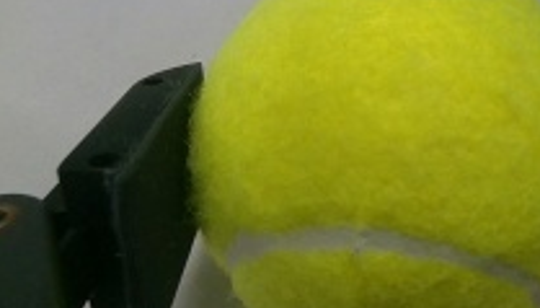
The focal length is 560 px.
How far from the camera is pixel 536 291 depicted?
0.062 m

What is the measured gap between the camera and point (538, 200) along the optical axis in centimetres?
5.8

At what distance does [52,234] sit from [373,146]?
42 mm

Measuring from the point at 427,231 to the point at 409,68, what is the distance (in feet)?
0.057

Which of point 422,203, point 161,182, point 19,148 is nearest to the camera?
point 422,203

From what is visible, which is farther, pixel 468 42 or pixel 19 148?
pixel 19 148

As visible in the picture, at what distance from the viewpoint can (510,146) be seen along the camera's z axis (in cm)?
5.7

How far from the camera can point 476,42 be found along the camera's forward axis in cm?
6.0

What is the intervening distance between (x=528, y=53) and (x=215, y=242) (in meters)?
0.045

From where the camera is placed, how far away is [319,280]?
61 millimetres

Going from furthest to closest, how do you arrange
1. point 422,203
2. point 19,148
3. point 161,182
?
point 19,148, point 161,182, point 422,203

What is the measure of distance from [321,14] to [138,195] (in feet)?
0.110

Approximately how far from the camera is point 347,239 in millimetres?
59

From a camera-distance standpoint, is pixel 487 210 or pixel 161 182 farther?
pixel 161 182

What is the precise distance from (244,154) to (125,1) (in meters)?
0.101

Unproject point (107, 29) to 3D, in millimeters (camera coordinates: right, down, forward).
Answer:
(-40, -31, 148)

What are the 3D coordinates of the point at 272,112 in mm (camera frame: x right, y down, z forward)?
(1, -5, 64)

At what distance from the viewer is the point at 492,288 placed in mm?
59

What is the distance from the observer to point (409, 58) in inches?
2.32

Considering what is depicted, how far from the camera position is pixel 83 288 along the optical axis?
77mm

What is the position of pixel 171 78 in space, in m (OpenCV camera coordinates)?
(-0.016, -0.013, 0.099)

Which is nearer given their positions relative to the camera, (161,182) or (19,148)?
(161,182)
